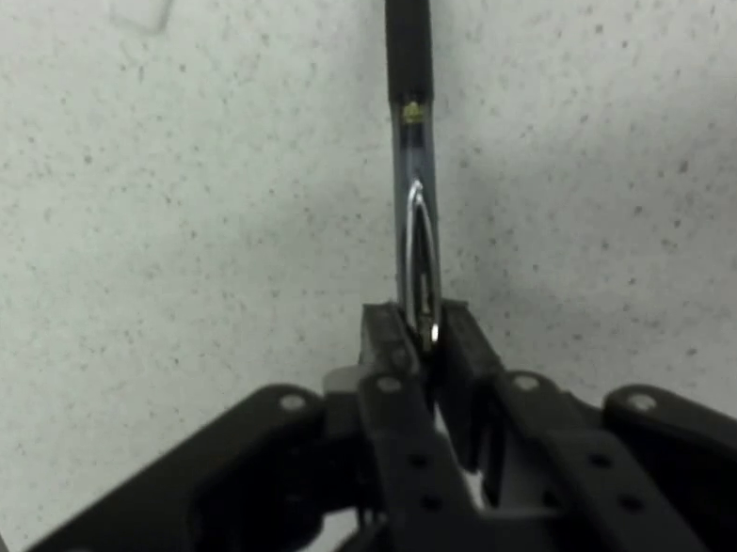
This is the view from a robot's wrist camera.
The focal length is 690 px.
Between the slim pen located at (x=409, y=31) and pixel (x=298, y=179), how far is it? Roughly is fine. Spell it out.
Answer:
Six centimetres
Between pixel (x=542, y=406) and pixel (x=161, y=111), how far is it? Roughly is fine. Spell it out.
Answer:
Fifteen centimetres
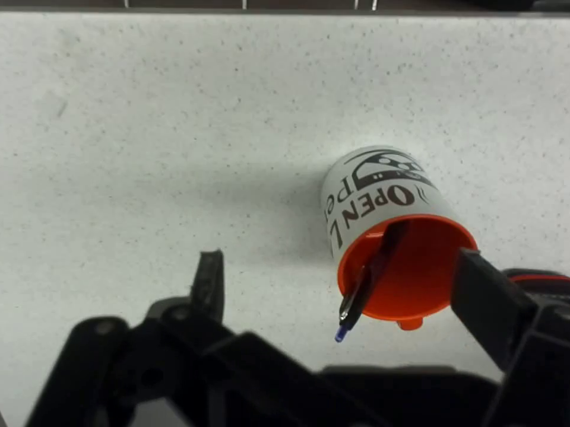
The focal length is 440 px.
Between the mug located at (x=375, y=190) and the pen located at (x=368, y=284), how far is it? Roughly is fine. Spell it out.
Answer:
Six centimetres
Between pixel (x=414, y=115) and pixel (x=530, y=388), how far is it? Roughly is fine. Spell it out.
Answer:
Twenty-six centimetres
